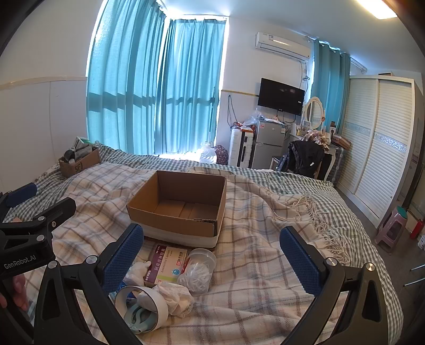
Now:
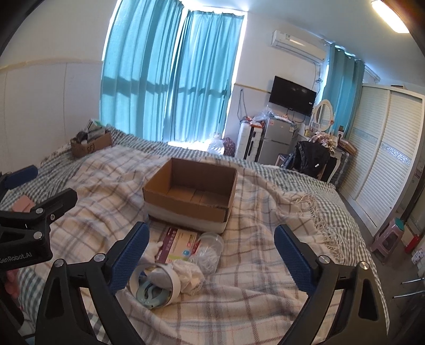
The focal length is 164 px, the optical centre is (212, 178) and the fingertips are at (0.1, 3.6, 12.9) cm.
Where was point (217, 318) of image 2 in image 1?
[209, 342]
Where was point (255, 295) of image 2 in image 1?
[250, 316]
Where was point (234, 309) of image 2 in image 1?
[228, 332]
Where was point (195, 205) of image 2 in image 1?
[183, 220]
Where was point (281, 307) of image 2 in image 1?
[280, 328]
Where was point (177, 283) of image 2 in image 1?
[163, 308]
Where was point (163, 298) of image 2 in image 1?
[152, 322]
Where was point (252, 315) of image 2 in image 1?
[248, 338]
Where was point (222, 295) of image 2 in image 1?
[214, 318]
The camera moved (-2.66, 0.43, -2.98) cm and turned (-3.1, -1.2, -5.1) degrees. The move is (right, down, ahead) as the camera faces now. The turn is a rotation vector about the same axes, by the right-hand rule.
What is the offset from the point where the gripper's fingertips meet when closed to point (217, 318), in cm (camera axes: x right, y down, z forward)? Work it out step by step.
Match in image 1: (209, 342)
Lens distortion: too large to triangulate
Depth ≈ 17.7 cm
Right of the camera ≈ 0.7 cm
Down from the camera ≈ 20.9 cm
Offset = (right, down, depth) - fingertips = (0.7, 20.9, 17.7) - (0.1, 3.6, 12.9) = (0.6, 17.3, 4.8) cm
Between the fingers? no
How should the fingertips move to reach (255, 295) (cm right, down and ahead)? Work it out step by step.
Match in image 1: (250, 316)
Lens distortion: too large to triangulate
Depth ≈ 19.4 cm
Right of the camera ≈ 6.4 cm
Down from the camera ≈ 17.6 cm
Offset = (right, down, depth) - fingertips = (6.4, 17.6, 19.4) - (0.1, 3.6, 12.9) = (6.3, 14.0, 6.5) cm
Between the fingers? no
